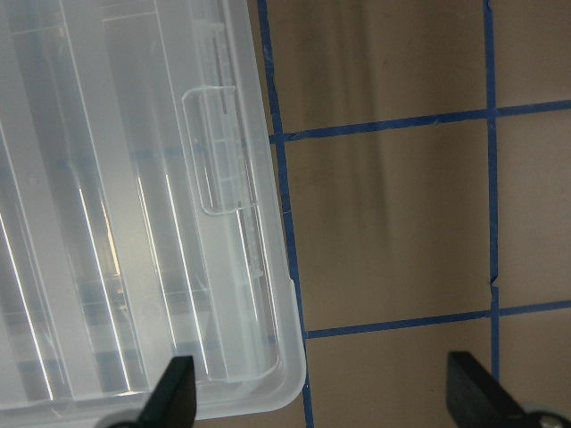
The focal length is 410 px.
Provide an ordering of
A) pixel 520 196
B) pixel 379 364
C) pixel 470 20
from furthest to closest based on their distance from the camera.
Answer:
pixel 379 364
pixel 520 196
pixel 470 20

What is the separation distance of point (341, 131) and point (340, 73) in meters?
0.062

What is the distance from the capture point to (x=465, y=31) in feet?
1.454

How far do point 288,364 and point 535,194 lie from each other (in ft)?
1.161

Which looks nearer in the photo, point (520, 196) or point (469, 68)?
point (469, 68)

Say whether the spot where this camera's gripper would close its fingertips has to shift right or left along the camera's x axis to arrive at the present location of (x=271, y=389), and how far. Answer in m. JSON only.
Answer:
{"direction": "left", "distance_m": 0.024}

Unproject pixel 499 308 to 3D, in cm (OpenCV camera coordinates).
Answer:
(25.9, 11.5, 50.7)

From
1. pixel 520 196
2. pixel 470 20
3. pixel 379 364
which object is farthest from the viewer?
pixel 379 364

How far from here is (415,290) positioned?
50.1cm

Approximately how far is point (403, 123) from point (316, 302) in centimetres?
23.2

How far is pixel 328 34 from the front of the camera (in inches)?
17.37

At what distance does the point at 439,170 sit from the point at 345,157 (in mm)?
108

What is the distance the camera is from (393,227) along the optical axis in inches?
19.08

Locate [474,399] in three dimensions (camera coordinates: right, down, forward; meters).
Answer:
(0.056, 0.056, 0.124)

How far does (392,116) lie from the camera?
45.9 cm

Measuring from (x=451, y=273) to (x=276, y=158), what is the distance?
25.1 centimetres

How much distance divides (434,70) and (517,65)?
9.1cm

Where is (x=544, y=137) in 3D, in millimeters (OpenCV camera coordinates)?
(290, -86, 467)

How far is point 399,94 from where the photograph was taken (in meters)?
0.455

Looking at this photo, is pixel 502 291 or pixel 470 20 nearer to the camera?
pixel 470 20

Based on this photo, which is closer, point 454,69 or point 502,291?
point 454,69

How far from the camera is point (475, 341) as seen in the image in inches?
20.32

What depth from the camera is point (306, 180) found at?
471 millimetres

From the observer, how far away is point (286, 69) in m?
0.447

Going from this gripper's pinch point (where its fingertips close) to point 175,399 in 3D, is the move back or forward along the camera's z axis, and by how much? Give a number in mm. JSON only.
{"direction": "back", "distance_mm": 38}

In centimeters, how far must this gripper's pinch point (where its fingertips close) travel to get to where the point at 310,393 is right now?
40.5

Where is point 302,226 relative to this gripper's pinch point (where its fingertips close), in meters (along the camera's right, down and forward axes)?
(0.005, -0.043, 0.322)
